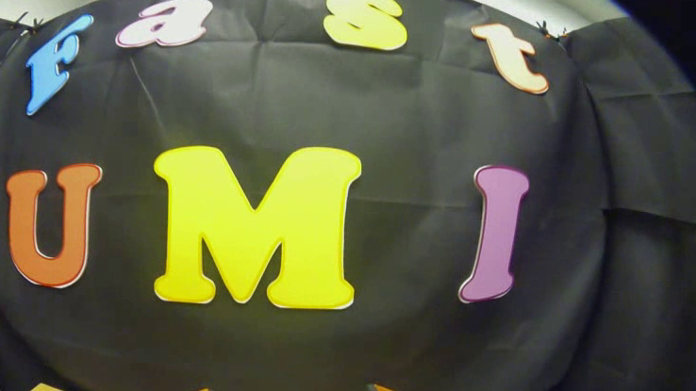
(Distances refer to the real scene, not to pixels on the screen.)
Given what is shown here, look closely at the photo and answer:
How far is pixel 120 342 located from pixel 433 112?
81.2 cm

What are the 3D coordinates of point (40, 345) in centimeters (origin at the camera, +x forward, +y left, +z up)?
(32.6, 69.6, -34.4)

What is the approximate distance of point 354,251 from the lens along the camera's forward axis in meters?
0.51

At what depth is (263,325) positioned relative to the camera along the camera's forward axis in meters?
0.46

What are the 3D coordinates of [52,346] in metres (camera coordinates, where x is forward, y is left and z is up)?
(0.338, 0.647, -0.339)

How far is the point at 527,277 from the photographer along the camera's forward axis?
23.10 inches

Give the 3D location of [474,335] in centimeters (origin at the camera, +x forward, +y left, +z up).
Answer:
(55.0, -29.2, -31.9)

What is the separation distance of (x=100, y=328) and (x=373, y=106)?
0.72 m

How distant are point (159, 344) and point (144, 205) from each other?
29.9 cm

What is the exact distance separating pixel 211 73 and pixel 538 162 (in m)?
0.73

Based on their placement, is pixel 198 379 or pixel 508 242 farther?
pixel 508 242

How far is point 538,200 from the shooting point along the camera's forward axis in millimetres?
608

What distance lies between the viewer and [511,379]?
56.8cm

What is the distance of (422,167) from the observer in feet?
1.82

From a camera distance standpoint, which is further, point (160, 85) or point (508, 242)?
point (508, 242)

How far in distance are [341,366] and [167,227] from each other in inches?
17.19

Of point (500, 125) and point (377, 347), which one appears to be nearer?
point (377, 347)

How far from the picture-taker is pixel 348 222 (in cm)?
51.1

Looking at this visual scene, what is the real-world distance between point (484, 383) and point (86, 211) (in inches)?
38.56

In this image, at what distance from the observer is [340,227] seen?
506mm

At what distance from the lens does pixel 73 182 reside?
402 millimetres
